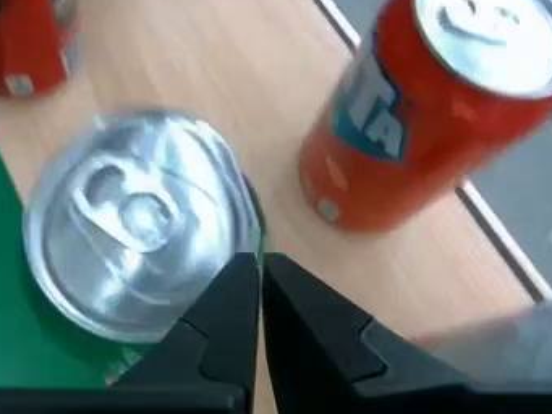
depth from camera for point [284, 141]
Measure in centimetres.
27.4
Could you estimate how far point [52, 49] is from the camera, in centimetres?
22.2
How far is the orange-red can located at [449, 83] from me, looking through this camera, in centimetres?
15.8
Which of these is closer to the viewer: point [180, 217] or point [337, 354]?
point [337, 354]
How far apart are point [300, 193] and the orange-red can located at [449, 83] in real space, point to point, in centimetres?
11.8
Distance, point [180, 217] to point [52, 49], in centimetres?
14.9
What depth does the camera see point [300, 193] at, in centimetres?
26.6
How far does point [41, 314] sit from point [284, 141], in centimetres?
15.3
